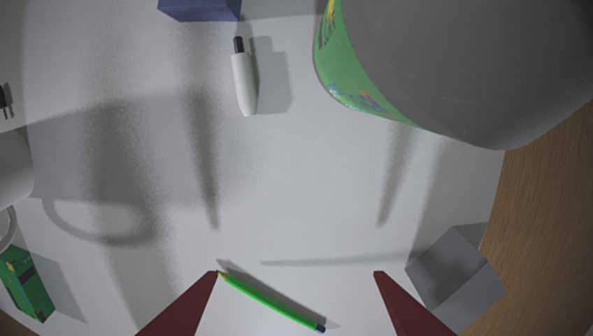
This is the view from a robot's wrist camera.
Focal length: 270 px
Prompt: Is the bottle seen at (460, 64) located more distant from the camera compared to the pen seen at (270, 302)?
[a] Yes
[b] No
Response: [b] No

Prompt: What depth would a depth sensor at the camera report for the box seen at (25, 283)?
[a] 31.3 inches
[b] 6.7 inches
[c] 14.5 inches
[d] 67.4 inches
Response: [b] 6.7 inches

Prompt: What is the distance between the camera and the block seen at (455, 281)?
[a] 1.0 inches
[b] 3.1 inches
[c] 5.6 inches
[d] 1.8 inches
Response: [c] 5.6 inches

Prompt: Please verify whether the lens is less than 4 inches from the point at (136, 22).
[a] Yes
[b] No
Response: [b] No

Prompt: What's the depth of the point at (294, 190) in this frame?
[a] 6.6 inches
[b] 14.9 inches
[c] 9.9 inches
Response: [a] 6.6 inches

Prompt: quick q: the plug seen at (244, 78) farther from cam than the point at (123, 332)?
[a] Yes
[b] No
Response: [b] No

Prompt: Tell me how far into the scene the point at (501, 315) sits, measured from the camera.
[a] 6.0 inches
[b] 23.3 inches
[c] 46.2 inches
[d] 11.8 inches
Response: [c] 46.2 inches

